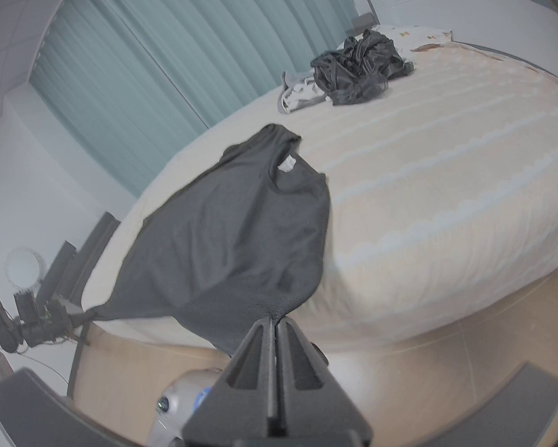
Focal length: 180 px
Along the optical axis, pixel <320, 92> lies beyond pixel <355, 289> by 28.9 cm.
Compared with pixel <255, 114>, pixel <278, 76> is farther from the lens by 56.1 cm.
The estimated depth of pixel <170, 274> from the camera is 28.3 cm.
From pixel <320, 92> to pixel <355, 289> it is 51.4 cm.
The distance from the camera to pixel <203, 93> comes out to 139.1 cm.
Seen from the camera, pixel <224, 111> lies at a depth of 152.8 cm.
